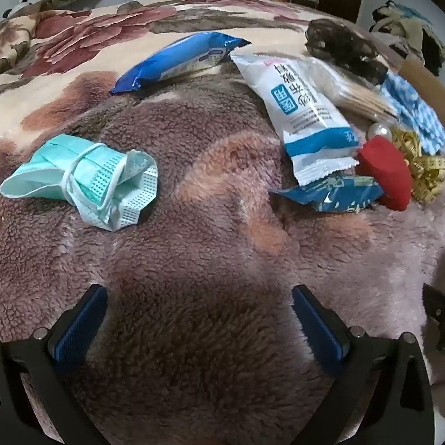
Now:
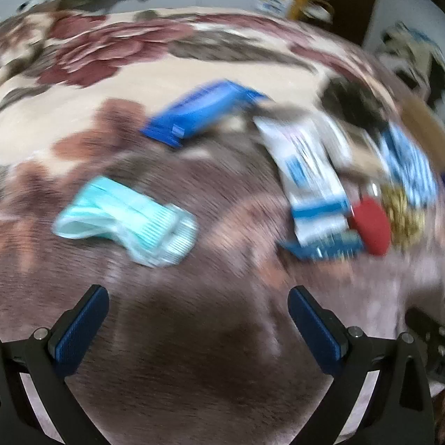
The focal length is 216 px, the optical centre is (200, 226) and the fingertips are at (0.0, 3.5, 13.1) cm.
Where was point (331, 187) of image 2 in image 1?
[332, 117]
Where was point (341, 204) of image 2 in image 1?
[347, 138]
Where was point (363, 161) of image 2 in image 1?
[365, 96]
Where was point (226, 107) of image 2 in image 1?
[200, 52]
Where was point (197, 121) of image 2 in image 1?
[166, 66]
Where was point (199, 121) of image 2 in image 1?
[168, 65]
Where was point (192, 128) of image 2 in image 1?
[161, 73]
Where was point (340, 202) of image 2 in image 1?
[346, 135]
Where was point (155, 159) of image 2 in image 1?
[119, 109]
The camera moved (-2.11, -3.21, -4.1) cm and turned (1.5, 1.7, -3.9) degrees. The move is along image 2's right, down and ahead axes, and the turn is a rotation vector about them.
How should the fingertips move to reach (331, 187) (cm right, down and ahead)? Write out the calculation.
In image 1: (332, 117)
Lens distortion: too large to triangulate
Estimated depth: about 16.1 cm
Right of the camera: about 11.4 cm
Down from the camera: about -3.4 cm
From the fingertips = (right, down, depth) - fingertips = (11.4, -3.4, 16.1) - (0.0, 3.5, 13.1) = (11.4, -6.9, 3.0) cm
Between the fingers? no
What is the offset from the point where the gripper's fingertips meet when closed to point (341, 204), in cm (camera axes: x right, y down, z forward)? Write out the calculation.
In image 1: (347, 138)
Lens distortion: too large to triangulate
Estimated depth: about 15.6 cm
Right of the camera: about 12.0 cm
Down from the camera: about -1.9 cm
From the fingertips = (right, down, depth) - fingertips = (12.0, -1.9, 15.6) - (0.0, 3.5, 13.1) = (12.0, -5.4, 2.5) cm
Between the fingers? no
